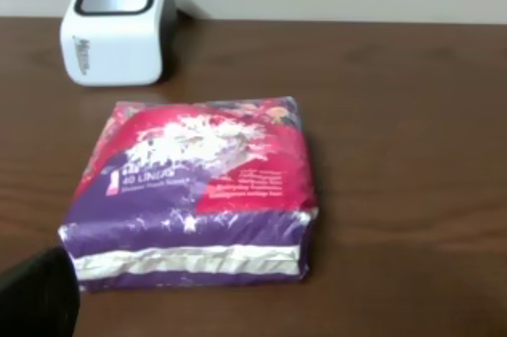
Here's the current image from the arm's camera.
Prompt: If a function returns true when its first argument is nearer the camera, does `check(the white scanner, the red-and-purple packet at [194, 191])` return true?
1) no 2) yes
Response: 1

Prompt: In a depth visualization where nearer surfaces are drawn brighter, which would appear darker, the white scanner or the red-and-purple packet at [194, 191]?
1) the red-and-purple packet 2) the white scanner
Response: 2

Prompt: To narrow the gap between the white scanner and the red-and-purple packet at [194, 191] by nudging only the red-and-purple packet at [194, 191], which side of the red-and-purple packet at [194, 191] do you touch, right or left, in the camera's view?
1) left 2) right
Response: 2

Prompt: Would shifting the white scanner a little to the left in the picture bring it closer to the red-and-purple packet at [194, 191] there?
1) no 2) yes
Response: 1

